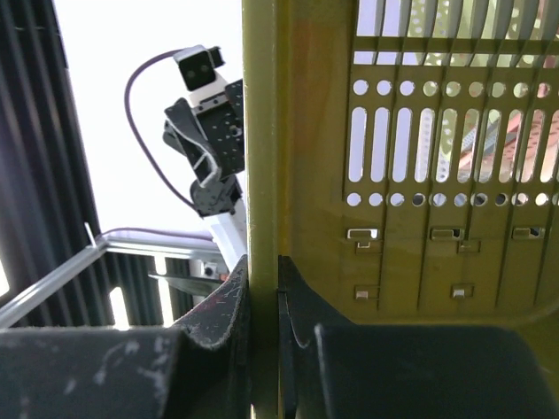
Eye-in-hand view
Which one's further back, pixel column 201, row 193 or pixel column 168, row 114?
Probably pixel column 201, row 193.

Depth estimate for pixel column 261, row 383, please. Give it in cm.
Around 10.5 centimeters.

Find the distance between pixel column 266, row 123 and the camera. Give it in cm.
Depth: 9.2 centimeters.

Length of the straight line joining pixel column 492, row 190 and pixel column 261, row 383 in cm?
19.3 centimeters or so.

